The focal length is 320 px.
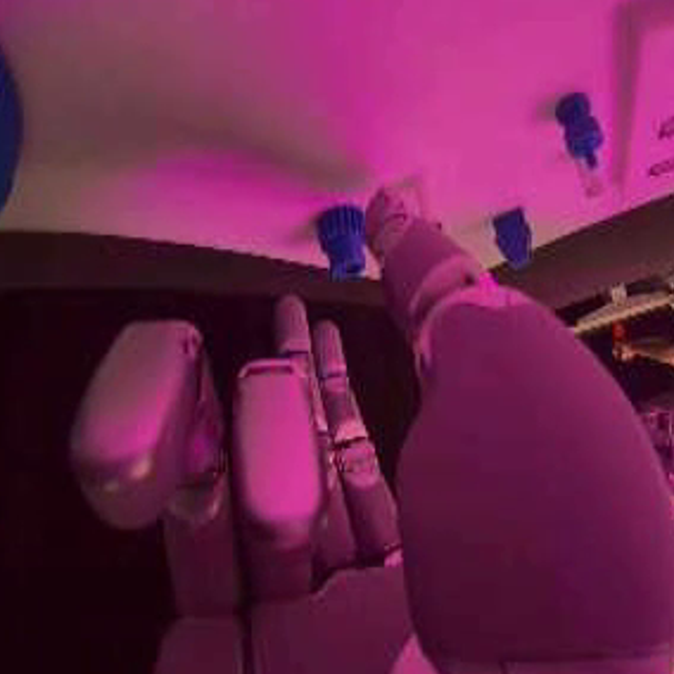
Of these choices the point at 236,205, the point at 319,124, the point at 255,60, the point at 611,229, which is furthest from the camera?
the point at 611,229

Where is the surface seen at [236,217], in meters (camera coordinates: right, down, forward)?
(-0.041, -0.038, 0.126)

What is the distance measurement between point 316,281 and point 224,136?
0.470ft

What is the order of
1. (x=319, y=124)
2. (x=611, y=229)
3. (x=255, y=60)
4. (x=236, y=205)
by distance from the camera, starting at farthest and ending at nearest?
(x=611, y=229) > (x=236, y=205) > (x=319, y=124) > (x=255, y=60)

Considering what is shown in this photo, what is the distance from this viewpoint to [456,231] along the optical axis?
0.566ft

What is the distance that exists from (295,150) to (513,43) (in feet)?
0.23

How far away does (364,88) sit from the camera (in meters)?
0.08

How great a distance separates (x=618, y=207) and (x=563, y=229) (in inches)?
1.66

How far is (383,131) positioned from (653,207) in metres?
0.23

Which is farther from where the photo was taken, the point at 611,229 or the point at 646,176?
the point at 611,229

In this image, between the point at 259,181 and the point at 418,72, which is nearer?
the point at 418,72

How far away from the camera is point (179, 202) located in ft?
0.35

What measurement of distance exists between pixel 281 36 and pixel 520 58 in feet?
0.21

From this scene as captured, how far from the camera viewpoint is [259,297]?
22.2 cm

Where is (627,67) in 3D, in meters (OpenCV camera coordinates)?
(0.084, -0.073, 0.060)

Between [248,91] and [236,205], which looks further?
[236,205]

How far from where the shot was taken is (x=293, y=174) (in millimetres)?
110

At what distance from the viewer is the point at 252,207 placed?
123 millimetres

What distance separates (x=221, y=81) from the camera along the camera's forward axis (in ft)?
0.23

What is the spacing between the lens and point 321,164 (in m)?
0.11

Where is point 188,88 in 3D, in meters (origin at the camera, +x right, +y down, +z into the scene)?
(-0.039, -0.049, 0.070)

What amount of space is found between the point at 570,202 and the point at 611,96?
0.09 m

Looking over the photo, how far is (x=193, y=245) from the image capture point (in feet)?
0.48
